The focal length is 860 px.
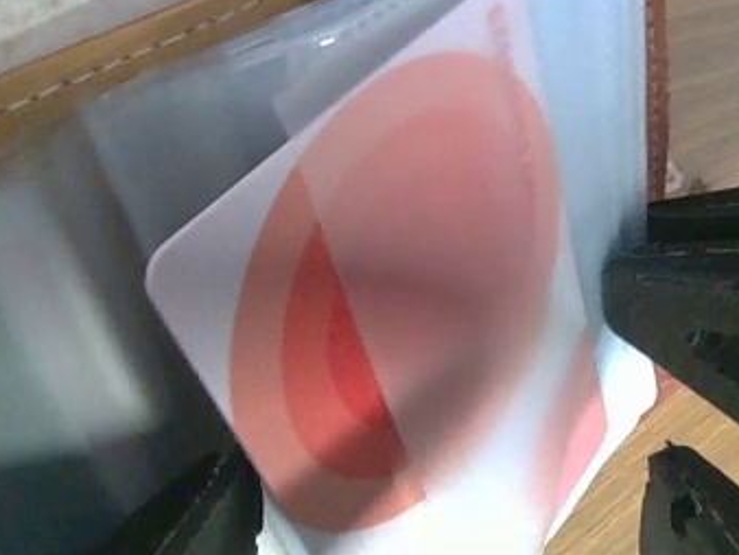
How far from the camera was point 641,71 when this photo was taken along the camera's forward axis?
4.81 inches

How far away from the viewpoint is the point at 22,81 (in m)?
0.077

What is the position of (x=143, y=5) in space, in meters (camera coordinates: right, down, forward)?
(-0.021, -0.026, 0.081)

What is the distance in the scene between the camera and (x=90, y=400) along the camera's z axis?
0.276 ft

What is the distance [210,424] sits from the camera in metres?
0.094

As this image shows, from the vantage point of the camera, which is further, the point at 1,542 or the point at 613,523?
the point at 613,523

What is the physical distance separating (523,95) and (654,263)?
0.123 ft

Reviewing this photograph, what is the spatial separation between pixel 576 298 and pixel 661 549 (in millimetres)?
42

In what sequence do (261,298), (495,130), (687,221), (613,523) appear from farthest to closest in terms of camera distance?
(613,523) > (687,221) > (495,130) > (261,298)

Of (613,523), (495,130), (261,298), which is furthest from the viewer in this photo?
(613,523)

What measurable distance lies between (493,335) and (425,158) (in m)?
0.029

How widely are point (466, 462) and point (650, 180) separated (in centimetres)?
5.8

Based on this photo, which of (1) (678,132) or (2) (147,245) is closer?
(2) (147,245)

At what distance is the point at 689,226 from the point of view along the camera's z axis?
13.1 centimetres

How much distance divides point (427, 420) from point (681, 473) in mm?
31

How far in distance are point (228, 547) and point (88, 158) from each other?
4.3 cm

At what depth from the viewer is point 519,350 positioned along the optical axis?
116mm

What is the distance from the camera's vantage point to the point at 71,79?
79 mm

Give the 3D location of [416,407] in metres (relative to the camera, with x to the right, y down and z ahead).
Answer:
(0.006, 0.015, 0.102)

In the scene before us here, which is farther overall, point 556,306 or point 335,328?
point 556,306

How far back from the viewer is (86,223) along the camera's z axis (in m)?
0.078

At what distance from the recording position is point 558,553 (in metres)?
0.160

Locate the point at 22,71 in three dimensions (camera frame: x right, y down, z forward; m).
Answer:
(-0.030, -0.018, 0.077)
